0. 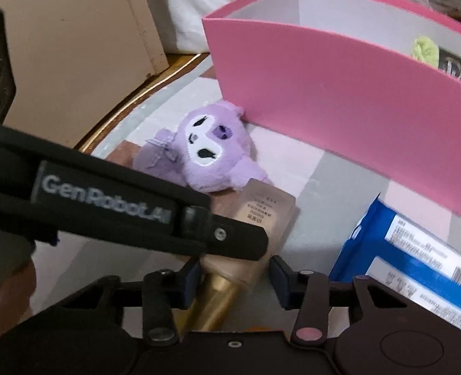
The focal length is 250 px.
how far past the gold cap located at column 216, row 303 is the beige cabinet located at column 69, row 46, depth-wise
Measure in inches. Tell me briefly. By about 3.9 in.
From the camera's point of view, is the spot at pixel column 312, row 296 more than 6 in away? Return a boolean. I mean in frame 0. False
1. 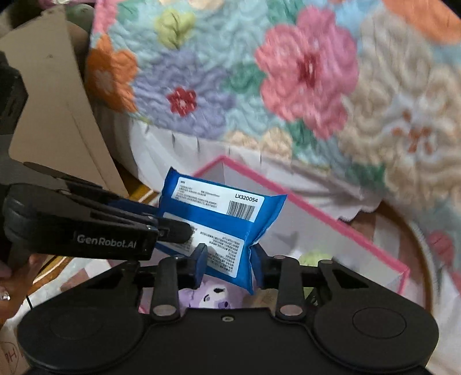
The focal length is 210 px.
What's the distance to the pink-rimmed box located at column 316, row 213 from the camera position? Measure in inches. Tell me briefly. 8.9 in, roughly.
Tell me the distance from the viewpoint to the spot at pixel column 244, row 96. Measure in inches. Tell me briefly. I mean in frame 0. Somewhere near 8.4 in.
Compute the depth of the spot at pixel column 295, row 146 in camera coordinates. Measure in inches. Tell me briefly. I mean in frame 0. That's 8.5 in.
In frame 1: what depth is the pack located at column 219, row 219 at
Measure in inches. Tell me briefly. 6.1 in.
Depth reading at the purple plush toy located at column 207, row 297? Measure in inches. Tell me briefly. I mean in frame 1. The depth is 9.3 in.
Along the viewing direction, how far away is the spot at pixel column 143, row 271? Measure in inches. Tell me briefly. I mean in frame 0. 6.7 in or so.
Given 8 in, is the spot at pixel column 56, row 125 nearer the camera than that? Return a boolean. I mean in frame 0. False
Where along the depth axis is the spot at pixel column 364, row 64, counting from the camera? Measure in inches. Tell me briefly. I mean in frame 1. 4.6 in, roughly.
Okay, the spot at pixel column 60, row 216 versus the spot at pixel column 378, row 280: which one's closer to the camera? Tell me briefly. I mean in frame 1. The spot at pixel column 60, row 216 is closer.
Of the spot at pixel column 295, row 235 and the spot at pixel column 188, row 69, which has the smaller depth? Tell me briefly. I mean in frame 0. The spot at pixel column 295, row 235 sits closer.
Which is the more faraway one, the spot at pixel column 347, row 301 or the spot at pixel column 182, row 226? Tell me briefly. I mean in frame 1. The more distant is the spot at pixel column 182, row 226.
